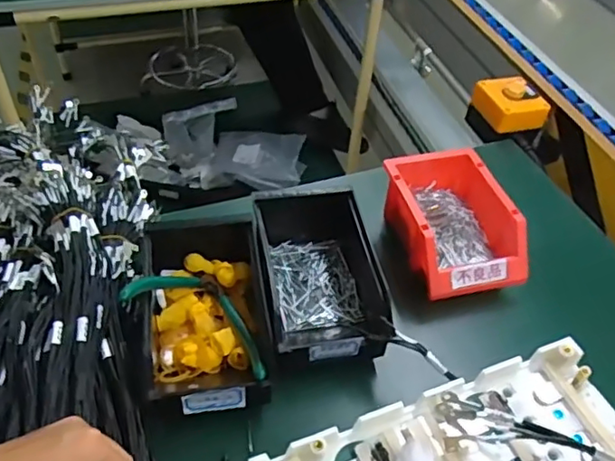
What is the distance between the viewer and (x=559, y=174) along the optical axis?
852 millimetres

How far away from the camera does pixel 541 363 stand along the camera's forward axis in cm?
38.4

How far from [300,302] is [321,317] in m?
0.03

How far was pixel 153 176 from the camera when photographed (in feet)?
5.32

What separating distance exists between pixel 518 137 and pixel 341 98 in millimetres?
1069

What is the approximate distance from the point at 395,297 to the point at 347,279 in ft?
0.17

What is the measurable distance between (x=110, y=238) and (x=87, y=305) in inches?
3.91

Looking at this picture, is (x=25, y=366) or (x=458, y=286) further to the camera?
(x=458, y=286)

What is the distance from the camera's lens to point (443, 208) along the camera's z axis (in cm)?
64.1

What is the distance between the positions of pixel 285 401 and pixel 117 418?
14.9cm

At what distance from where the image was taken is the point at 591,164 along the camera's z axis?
2.600ft

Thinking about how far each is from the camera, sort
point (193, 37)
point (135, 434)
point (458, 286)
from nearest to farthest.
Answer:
point (135, 434)
point (458, 286)
point (193, 37)

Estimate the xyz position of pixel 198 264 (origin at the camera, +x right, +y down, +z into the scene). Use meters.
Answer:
(-0.106, 0.033, 0.570)

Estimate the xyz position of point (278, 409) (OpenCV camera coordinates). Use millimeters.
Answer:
(-26, 159, 523)

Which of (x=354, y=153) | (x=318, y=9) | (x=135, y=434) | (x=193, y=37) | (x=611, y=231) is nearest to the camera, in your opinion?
(x=135, y=434)

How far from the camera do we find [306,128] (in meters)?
1.88

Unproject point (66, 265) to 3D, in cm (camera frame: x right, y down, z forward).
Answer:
(-21.4, 3.1, 51.3)

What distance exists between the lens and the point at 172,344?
21.14 inches

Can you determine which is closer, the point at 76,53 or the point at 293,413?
the point at 293,413

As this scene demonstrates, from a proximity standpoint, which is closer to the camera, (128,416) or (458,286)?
(128,416)

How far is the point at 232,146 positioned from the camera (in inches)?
65.92

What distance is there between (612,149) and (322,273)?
1.450 ft

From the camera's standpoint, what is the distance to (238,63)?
2437 millimetres
